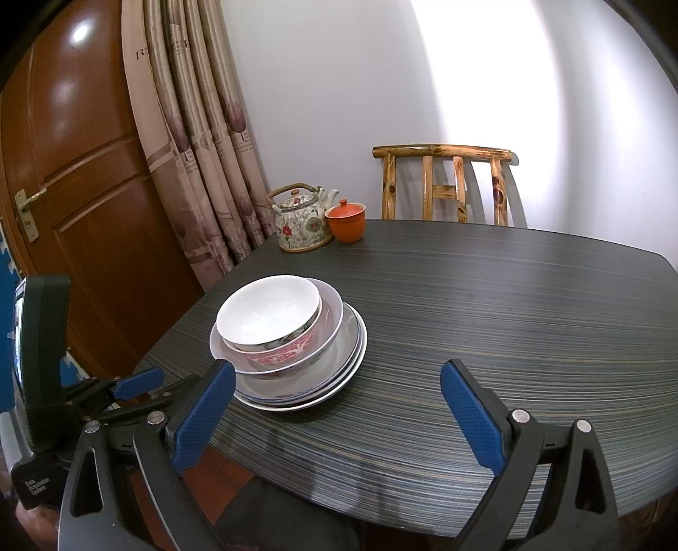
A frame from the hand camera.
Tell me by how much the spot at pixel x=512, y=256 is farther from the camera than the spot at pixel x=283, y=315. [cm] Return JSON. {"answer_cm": 14.4}
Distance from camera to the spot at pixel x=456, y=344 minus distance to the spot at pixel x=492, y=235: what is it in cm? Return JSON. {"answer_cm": -19.1}
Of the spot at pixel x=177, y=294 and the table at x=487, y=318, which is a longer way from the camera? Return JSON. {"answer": "spot at pixel x=177, y=294"}
